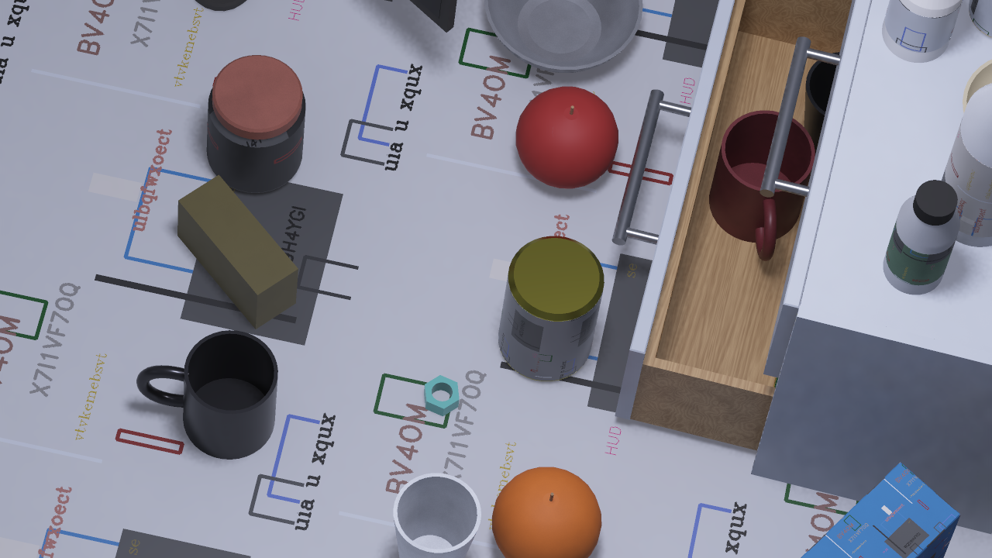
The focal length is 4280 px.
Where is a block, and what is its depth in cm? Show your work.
Position in the image: (237, 252)
Endpoints: (189, 194), (285, 309)
Size in pixels = √((285 - 189)² + (309 - 194)²) = 150 px
Physical size ≈ 11.8 cm
Depth = focal length × physical size / size in pixels = 4280 × 11.8 / 150 = 336.7 cm
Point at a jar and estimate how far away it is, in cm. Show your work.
Position in the image: (256, 124)
Endpoints: (254, 192), (258, 55)
Size in pixels = √((258 - 254)² + (192 - 55)²) = 137 px
Physical size ≈ 11.4 cm
Depth = focal length × physical size / size in pixels = 4280 × 11.4 / 137 = 356.1 cm
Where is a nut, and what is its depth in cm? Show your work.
Position in the image: (444, 386)
Endpoints: (439, 376), (443, 415)
Size in pixels = √((443 - 439)² + (415 - 376)²) = 39 px
Physical size ≈ 3.2 cm
Depth = focal length × physical size / size in pixels = 4280 × 3.2 / 39 = 351.2 cm
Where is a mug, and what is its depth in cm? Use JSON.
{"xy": [745, 176], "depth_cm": 343.7}
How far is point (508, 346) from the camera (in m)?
3.33
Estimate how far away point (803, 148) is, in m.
3.38
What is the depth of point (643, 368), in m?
3.26
